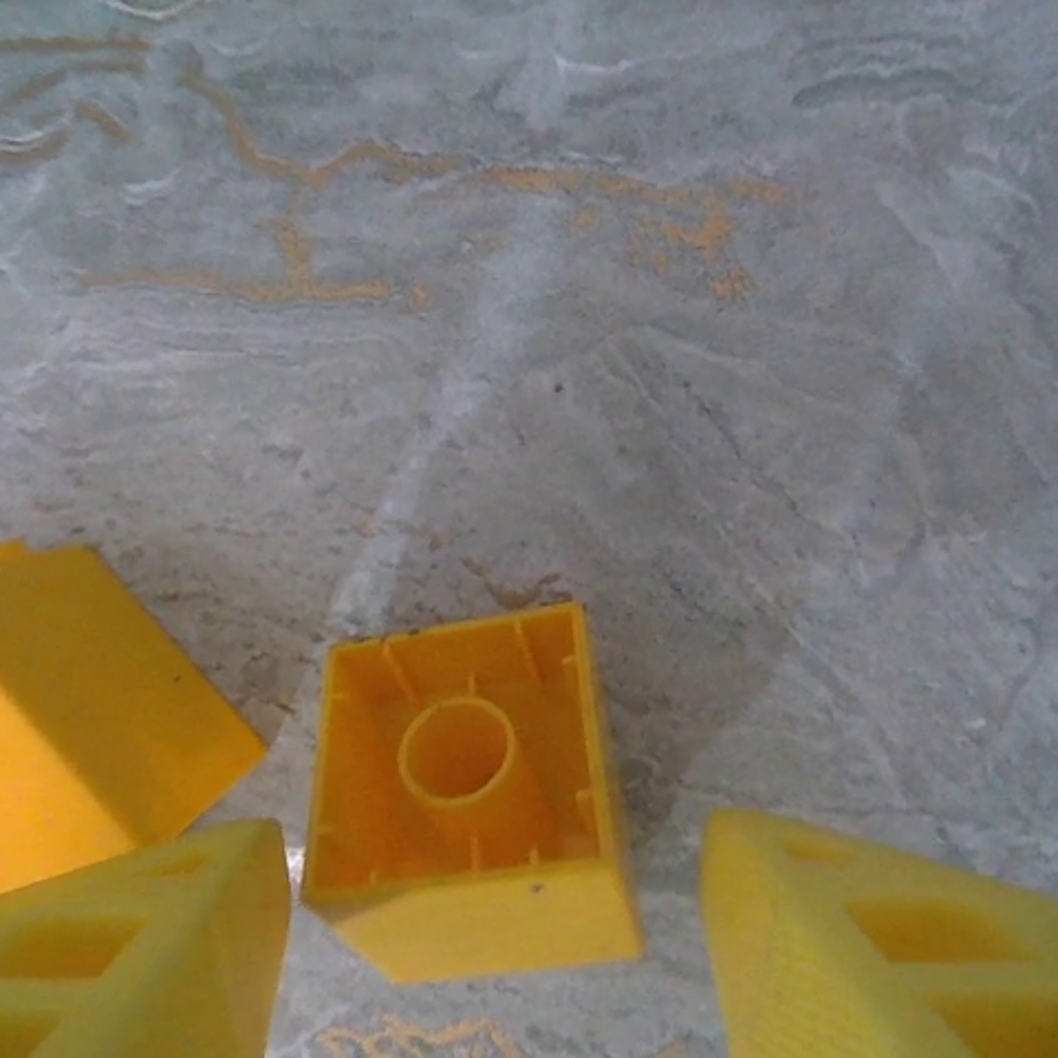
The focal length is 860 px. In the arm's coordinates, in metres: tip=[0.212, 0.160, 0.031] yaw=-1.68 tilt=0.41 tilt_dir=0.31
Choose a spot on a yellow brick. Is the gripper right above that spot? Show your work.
Yellow brick: at (466, 843)
Where the gripper would land: (495, 855)
Gap right in the picture ≈ -0.003 m
Gap up in the picture ≈ 0.002 m
Picture right, in the arm's axes = (cos(yaw), sin(yaw)) = (cos(-1.68), sin(-1.68)) = (-0.109, -0.994)
Picture up, in the arm's axes = (-sin(yaw), cos(yaw)) = (0.994, -0.109)
Move = gap right × picture right + gap up × picture up = -0.003 × (-0.109, -0.994) + 0.002 × (0.994, -0.109) = (0.002, 0.003) m
Target = tip + move = (0.212, 0.160) + (0.002, 0.003) = (0.214, 0.163) m
Distance to move = √(0.002² + 0.003²) = 0.004 m
Lined up (within 0.02 m)? 0.004 < 0.02, so yes
